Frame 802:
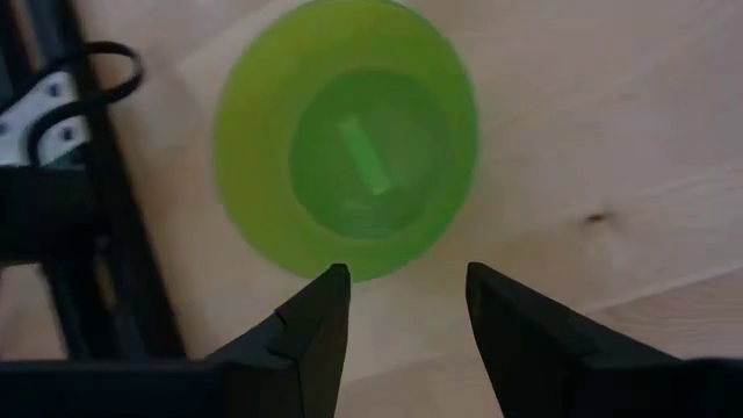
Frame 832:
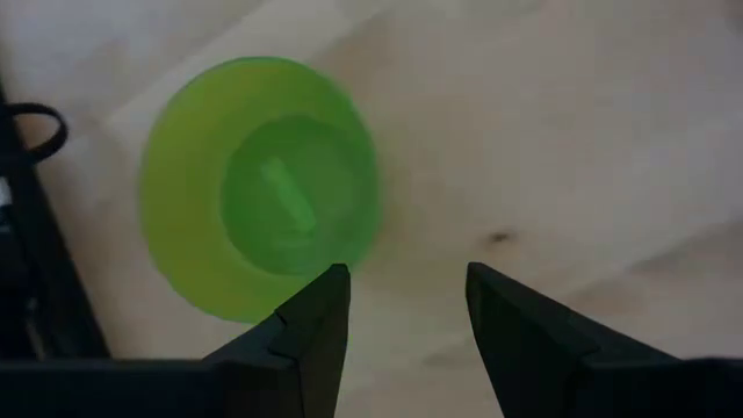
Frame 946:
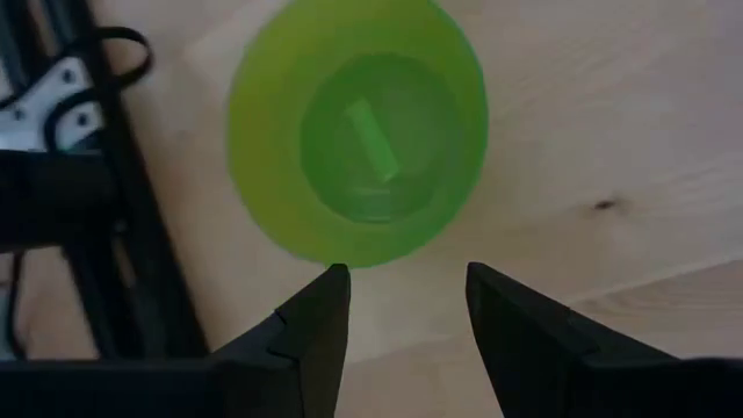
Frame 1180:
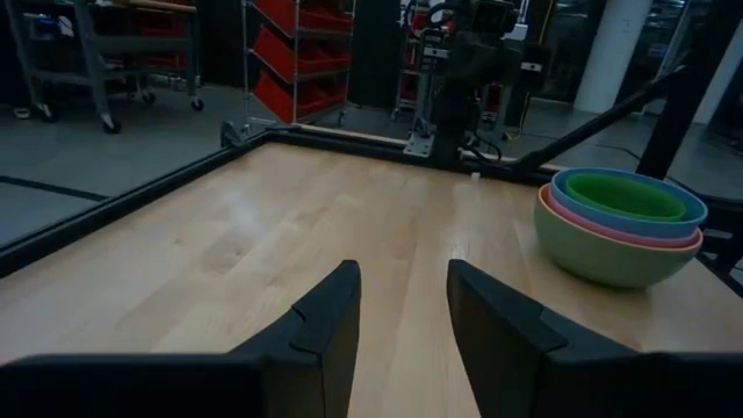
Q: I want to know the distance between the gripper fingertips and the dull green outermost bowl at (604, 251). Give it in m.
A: 0.366
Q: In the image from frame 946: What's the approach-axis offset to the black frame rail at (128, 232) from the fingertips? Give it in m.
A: 0.119
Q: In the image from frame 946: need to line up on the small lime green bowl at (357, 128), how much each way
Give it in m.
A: left 0.020 and up 0.029
